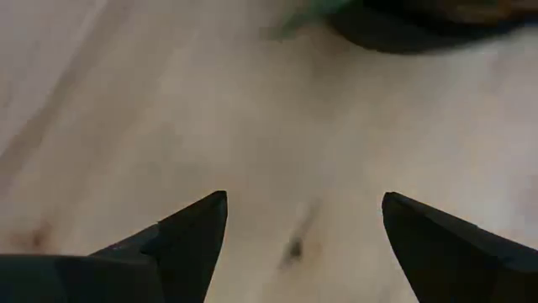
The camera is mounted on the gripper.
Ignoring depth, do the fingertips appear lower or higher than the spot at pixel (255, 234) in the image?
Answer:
Higher
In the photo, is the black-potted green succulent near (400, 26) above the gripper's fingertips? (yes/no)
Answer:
Yes
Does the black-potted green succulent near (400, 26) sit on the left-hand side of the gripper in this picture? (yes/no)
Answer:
No
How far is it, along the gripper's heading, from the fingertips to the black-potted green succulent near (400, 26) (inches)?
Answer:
~2.0 in
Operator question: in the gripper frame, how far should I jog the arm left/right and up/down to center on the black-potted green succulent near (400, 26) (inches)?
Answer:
2.1 in right and 2.7 in up
